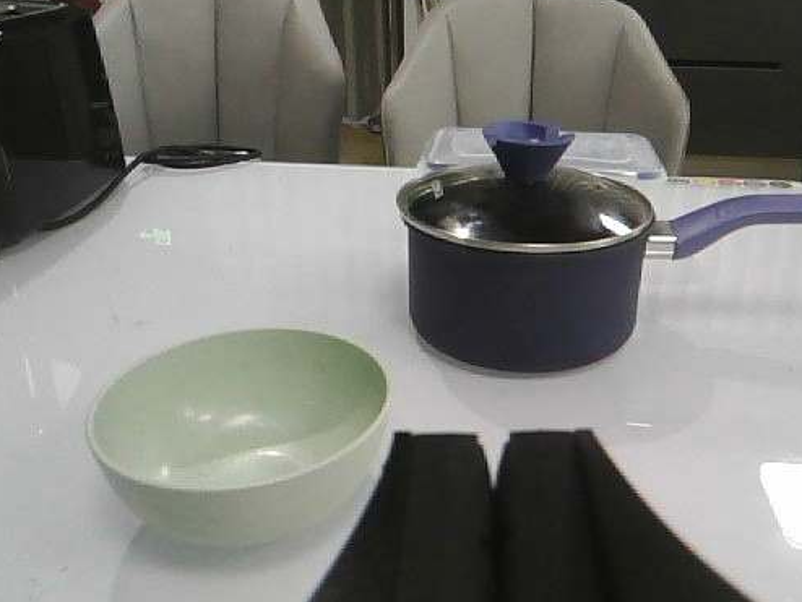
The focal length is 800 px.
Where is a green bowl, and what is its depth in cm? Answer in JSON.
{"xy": [236, 435], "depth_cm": 43.8}
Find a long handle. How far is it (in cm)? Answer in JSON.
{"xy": [695, 229], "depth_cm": 53.2}
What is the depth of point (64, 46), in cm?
70.1
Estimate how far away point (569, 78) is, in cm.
131.2
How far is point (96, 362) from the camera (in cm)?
50.9
